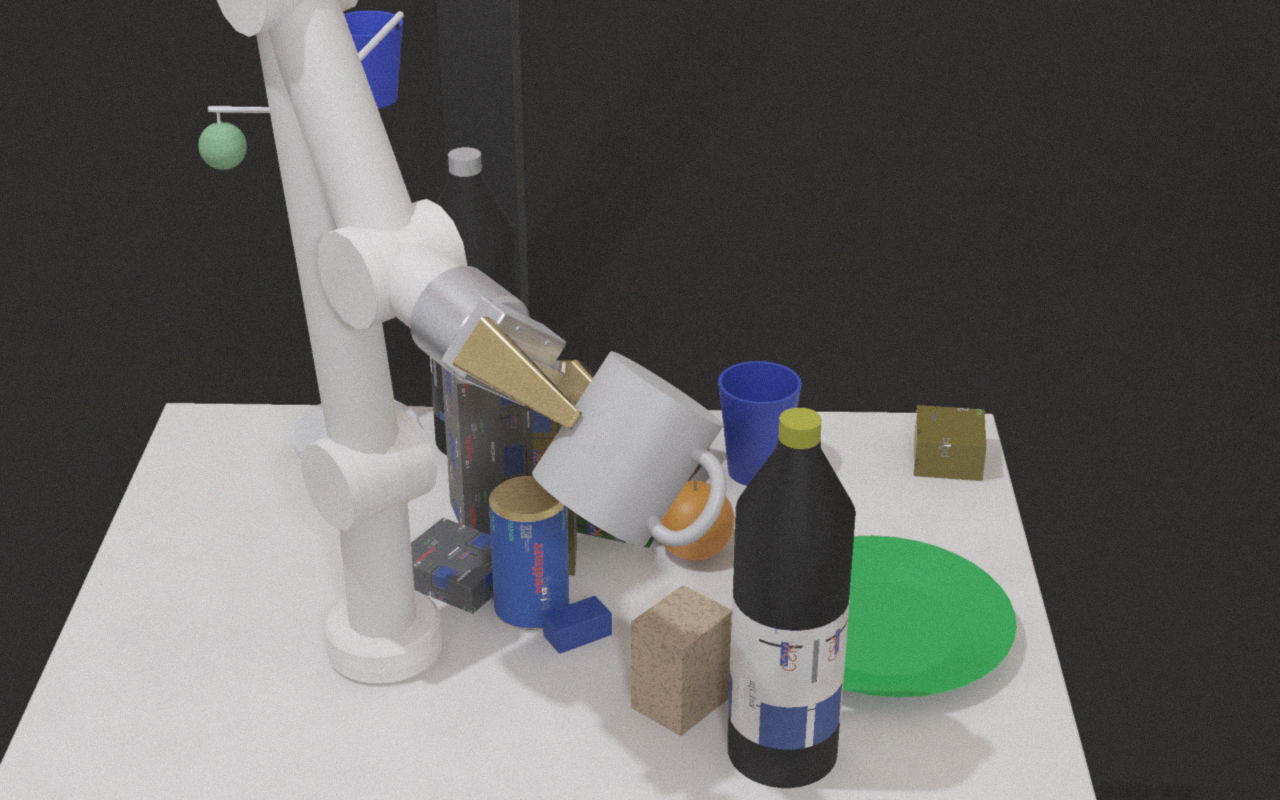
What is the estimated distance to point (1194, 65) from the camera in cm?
459.8

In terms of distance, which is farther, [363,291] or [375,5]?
[375,5]

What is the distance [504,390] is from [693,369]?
2.126 metres

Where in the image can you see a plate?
(921, 619)

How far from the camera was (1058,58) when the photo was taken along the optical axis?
15.213 feet

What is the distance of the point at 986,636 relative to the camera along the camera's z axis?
1.585 metres

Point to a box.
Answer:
[680, 659]

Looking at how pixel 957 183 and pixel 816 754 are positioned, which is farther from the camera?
pixel 957 183

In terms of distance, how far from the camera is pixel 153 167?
13.326 ft

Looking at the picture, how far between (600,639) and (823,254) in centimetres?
220.2

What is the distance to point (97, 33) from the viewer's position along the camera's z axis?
15.664ft

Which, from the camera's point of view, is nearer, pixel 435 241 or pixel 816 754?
pixel 435 241

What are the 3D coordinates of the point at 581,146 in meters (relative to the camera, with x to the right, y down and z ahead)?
(-0.131, -0.568, 4.164)

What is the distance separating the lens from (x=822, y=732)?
4.680 feet

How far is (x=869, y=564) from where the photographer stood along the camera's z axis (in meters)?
1.677

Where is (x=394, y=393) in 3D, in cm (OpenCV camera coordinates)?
(-42.9, -1.1, 324.6)

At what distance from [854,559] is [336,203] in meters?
0.610

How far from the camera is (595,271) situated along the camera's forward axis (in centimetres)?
364.4

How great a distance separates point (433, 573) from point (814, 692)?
39.8 cm
